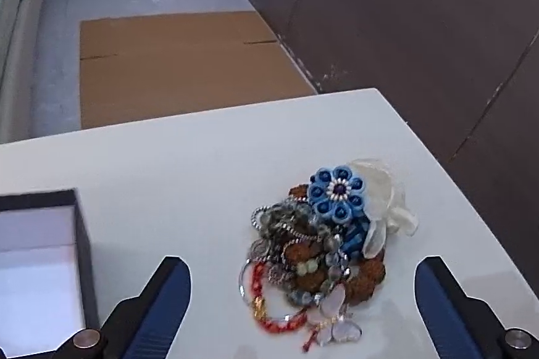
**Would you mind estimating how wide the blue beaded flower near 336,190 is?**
3.8 cm.

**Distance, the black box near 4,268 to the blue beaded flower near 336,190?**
23.0 cm.

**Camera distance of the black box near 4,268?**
18.2 cm.

